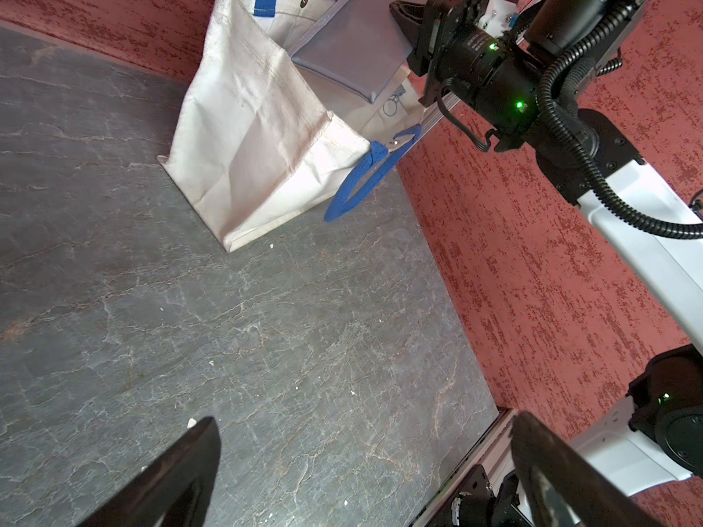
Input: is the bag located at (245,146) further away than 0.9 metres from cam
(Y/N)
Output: N.
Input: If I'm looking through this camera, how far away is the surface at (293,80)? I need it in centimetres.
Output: 28.3 centimetres.
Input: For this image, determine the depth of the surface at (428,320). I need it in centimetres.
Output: Somewhere near 64.2 centimetres.
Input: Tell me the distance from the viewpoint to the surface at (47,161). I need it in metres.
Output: The camera is 0.338 metres from the surface at (47,161).
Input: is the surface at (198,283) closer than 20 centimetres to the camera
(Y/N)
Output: N.
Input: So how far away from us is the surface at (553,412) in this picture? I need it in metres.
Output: I'd say 0.641 metres.
